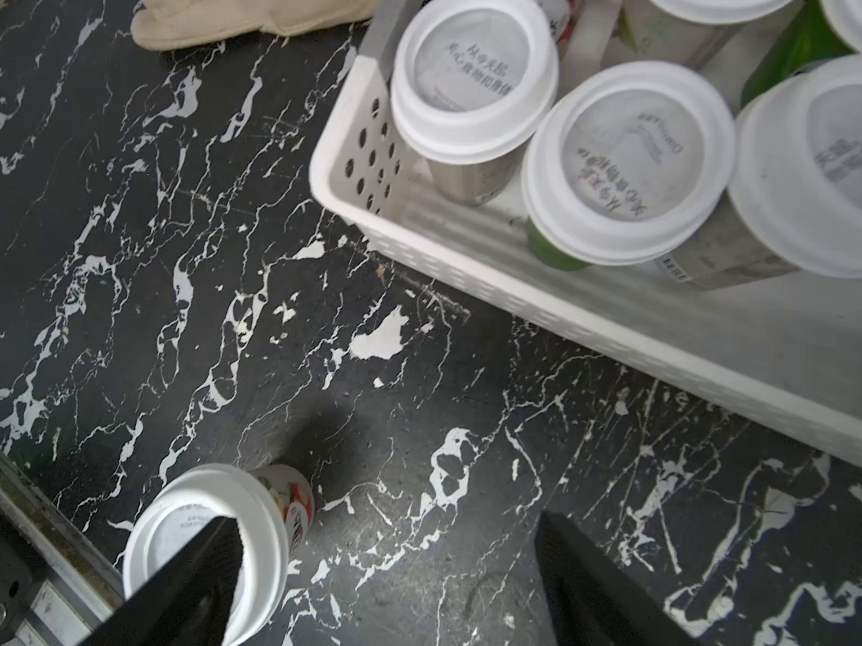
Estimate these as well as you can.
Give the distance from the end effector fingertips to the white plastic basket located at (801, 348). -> The fingertips are 229mm from the white plastic basket located at (801, 348).
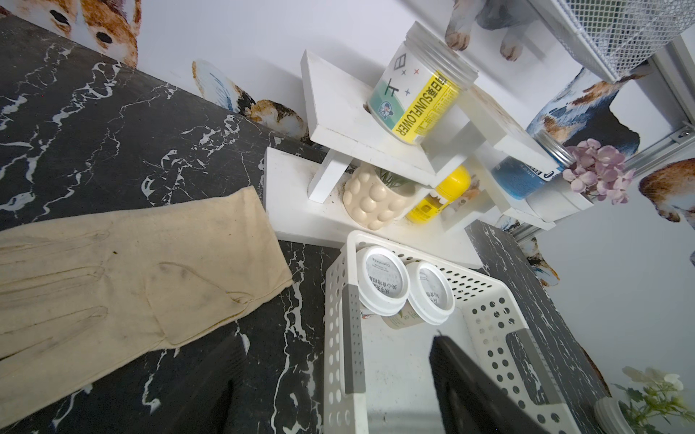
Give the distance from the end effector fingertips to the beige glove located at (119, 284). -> The fingertips are 203mm from the beige glove located at (119, 284).
